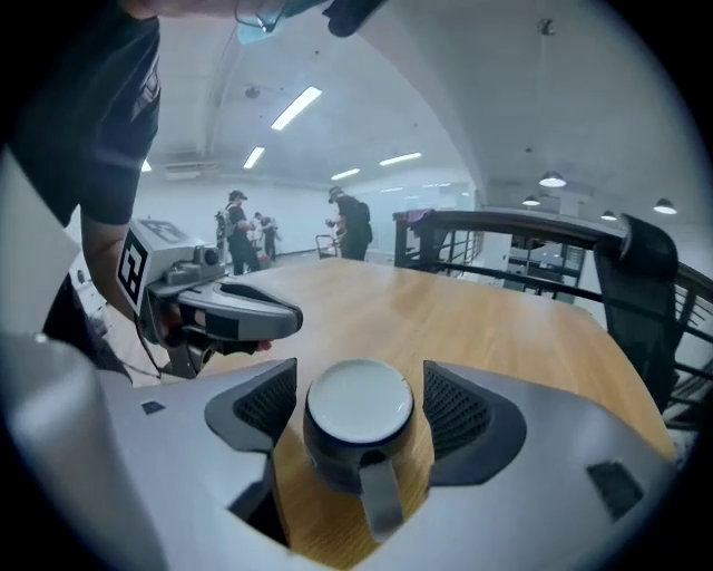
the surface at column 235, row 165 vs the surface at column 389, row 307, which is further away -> surface at column 235, row 165
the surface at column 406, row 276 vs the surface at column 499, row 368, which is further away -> surface at column 406, row 276
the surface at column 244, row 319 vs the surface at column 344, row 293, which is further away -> surface at column 344, row 293
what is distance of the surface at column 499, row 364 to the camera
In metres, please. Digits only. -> 0.191
